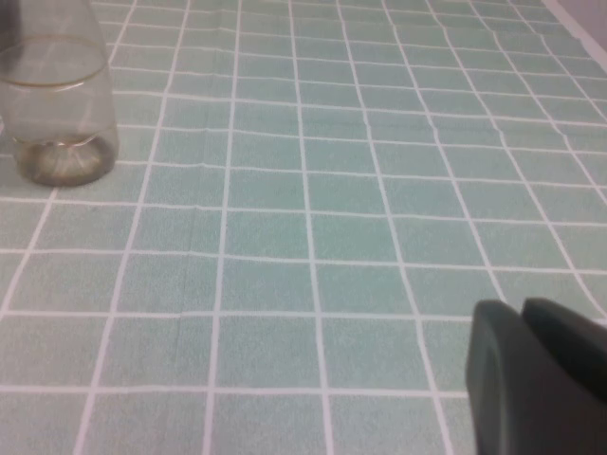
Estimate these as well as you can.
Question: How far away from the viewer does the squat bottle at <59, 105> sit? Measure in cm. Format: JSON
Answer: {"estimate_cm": 30.9}

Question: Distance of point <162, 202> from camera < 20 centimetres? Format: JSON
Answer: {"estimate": false}

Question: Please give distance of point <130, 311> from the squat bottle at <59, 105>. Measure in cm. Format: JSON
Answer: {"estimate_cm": 12.0}

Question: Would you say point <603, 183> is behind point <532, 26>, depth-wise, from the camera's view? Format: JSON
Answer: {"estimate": false}

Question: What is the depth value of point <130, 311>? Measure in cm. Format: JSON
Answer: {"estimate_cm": 27.9}

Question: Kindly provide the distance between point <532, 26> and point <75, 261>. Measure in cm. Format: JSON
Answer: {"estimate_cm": 51.4}

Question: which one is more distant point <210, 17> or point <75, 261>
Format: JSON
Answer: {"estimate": "point <210, 17>"}

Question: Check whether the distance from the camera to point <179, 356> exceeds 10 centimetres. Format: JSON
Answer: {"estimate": true}

